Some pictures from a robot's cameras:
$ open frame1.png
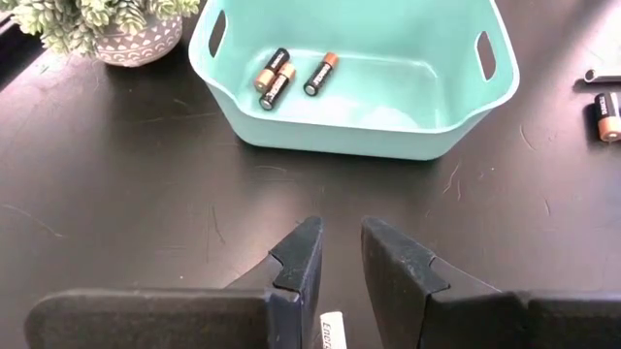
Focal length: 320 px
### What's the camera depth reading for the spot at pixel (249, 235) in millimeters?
217 millimeters

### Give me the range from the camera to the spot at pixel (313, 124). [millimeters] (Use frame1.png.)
195 millimeters

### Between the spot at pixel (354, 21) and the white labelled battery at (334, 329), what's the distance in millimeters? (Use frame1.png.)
240 millimeters

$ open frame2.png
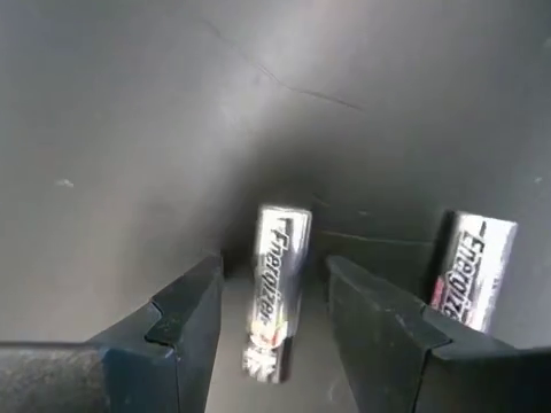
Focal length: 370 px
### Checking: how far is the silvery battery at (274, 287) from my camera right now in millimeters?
99 millimeters

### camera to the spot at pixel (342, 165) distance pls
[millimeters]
100 millimeters

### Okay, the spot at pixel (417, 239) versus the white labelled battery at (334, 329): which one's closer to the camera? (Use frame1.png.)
the white labelled battery at (334, 329)

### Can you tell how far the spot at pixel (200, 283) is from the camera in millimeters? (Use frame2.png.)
81 millimeters

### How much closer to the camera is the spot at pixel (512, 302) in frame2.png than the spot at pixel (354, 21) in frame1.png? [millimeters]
164 millimeters

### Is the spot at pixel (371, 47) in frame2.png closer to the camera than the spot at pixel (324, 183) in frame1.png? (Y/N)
Y

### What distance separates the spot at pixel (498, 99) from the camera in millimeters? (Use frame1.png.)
174 millimeters

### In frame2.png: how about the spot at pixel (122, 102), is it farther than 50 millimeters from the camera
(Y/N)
Y

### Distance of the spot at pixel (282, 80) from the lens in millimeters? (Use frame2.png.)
99 millimeters

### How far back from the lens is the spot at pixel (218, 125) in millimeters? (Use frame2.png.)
100 millimeters

